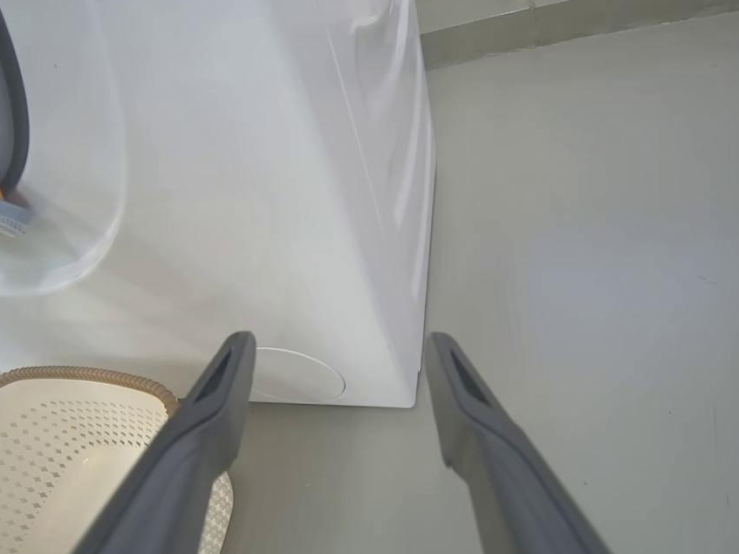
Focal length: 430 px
Operator: What's the distance from my viewpoint to pixel 610,478?
Robot: 33.1 cm
Operator: Range to pixel 499,535?
Robot: 6.5 cm
Operator: Compare the depth of pixel 273,88 and pixel 530,33; which is closer to the camera?
Robot: pixel 273,88
Operator: How much further from the camera does pixel 635,153 appear to be than pixel 495,357?
Robot: 12.8 cm
Operator: How much distance separates the camera from pixel 497,505?
Robot: 6.6 cm
Operator: How far apart, point to point, are pixel 530,33 and pixel 497,505?
Robot: 86.2 cm
